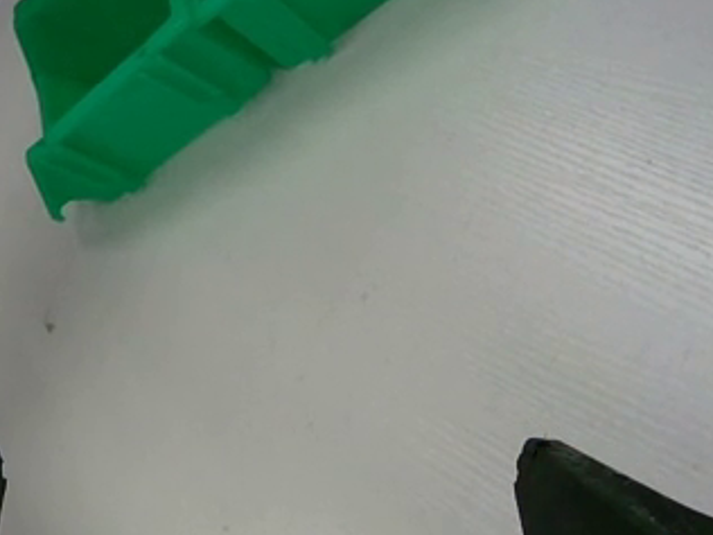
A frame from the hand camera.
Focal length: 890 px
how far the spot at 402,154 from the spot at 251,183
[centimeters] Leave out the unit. 10
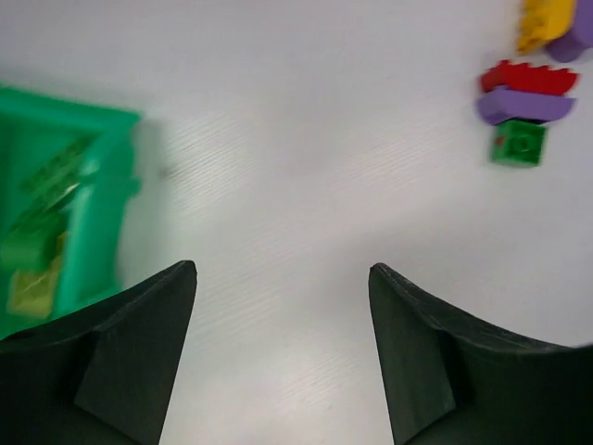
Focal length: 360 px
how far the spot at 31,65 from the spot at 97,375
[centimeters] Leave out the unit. 32
